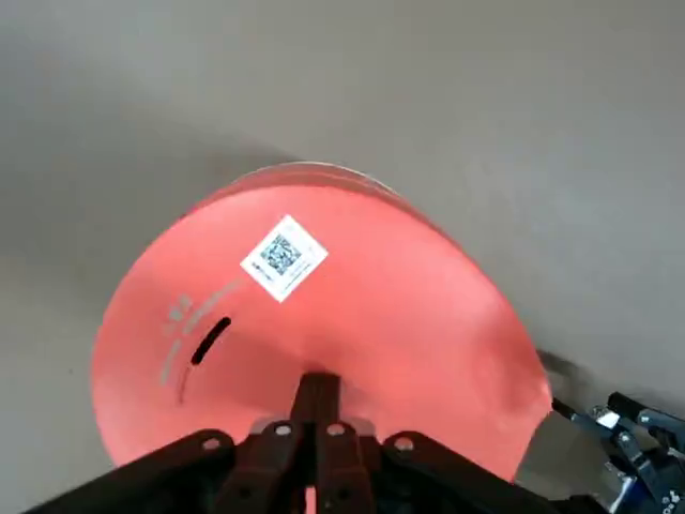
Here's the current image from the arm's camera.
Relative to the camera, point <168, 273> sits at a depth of 5.7 inches.
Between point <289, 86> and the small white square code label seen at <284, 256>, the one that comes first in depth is the small white square code label seen at <284, 256>.
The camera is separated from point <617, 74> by 12.4 inches.
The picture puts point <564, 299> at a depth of 14.0 inches.
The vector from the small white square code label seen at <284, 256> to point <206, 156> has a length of 8.0 inches.
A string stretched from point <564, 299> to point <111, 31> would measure 16.1 inches.
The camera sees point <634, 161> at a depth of 13.0 inches.
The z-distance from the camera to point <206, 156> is 12.3 inches.
